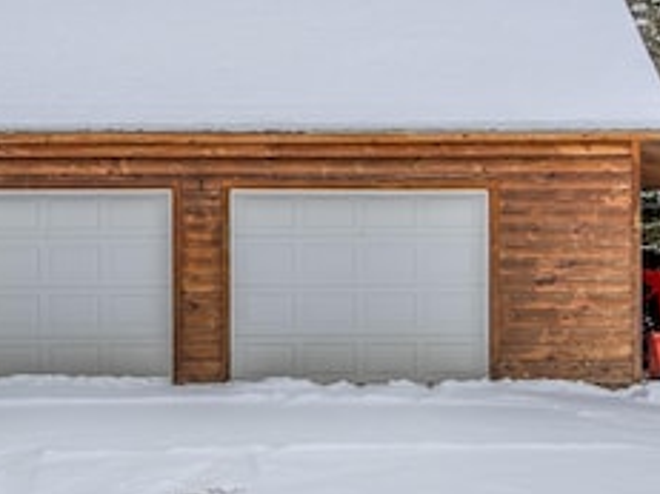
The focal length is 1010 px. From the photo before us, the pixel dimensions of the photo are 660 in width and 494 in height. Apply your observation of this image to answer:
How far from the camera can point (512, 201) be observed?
987cm

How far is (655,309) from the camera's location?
11.8m

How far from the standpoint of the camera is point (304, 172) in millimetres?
9606

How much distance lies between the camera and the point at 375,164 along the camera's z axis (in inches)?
381

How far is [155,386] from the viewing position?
9.06 meters

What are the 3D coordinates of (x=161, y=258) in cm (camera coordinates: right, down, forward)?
(-162, 10, 946)

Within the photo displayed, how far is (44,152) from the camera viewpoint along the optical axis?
30.1ft

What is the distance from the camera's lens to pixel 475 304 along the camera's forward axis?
32.3ft

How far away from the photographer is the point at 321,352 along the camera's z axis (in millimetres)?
9700

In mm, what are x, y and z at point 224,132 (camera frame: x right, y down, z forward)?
(-984, -1046, 9124)

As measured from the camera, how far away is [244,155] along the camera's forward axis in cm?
949
